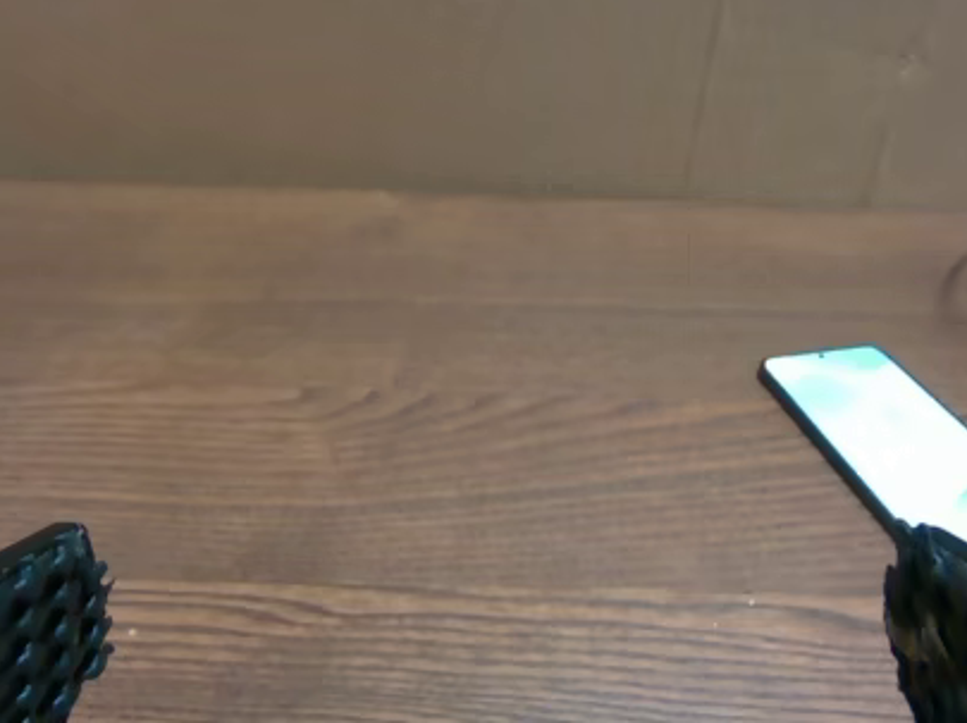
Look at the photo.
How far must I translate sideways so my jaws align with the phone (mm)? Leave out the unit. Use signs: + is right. +204
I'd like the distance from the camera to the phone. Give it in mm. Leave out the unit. 355
